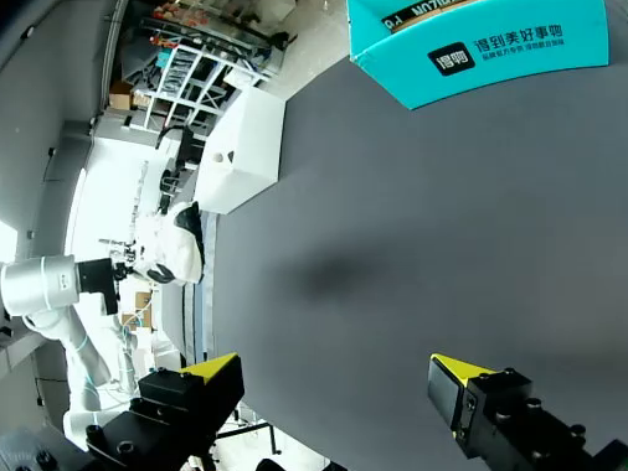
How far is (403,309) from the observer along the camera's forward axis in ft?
1.20

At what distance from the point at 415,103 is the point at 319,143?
0.26m

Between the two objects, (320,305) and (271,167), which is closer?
(320,305)

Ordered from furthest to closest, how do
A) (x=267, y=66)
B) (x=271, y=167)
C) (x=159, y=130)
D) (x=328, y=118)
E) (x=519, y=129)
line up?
(x=159, y=130), (x=267, y=66), (x=271, y=167), (x=328, y=118), (x=519, y=129)

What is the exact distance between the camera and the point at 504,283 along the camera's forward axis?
257mm

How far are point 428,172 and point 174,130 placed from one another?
4.01 m

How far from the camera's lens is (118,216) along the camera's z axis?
375.5cm

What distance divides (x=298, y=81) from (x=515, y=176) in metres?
2.75

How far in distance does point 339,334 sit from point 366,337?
65mm

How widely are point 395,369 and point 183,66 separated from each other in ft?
13.27

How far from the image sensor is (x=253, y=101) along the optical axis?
69.3 cm

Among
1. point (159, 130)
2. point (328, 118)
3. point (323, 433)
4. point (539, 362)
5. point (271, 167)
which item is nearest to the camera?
point (539, 362)

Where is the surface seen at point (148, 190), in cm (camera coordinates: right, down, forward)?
(-309.7, -92.0, 412.1)

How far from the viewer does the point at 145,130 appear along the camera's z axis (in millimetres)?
4034

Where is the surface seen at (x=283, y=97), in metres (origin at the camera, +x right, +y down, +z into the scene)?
(-0.366, -1.567, 2.641)

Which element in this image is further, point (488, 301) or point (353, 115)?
point (353, 115)

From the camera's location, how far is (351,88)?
54.4 cm

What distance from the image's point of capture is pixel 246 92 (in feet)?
2.28

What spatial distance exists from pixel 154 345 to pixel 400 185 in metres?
4.79

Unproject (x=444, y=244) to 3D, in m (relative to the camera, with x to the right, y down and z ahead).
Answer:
(0.182, 0.010, 0.332)

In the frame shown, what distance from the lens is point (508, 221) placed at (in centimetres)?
26.6

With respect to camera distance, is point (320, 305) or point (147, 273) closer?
point (147, 273)

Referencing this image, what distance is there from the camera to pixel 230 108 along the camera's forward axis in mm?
782
